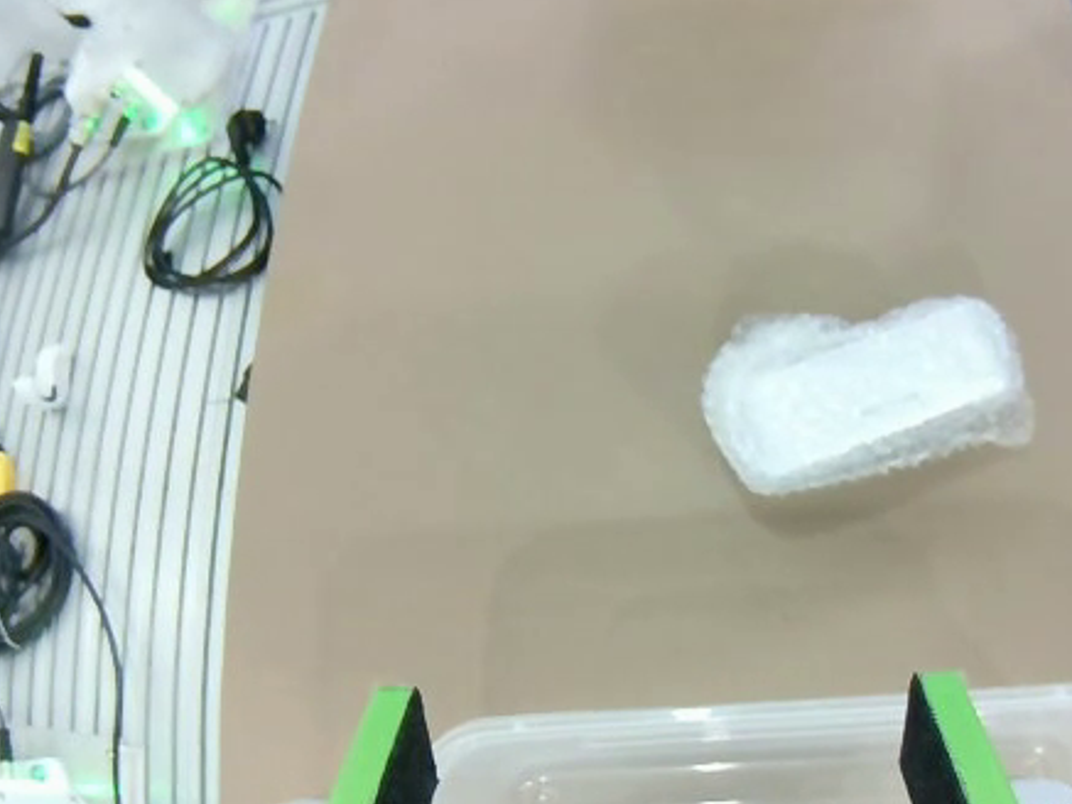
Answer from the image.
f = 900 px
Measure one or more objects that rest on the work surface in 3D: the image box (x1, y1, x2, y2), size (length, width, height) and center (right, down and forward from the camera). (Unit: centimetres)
1. bubble wrapped package: [704, 297, 1033, 495]; [17.5, 8.7, 8.5]; [17.3, 0.5, 42.8] cm

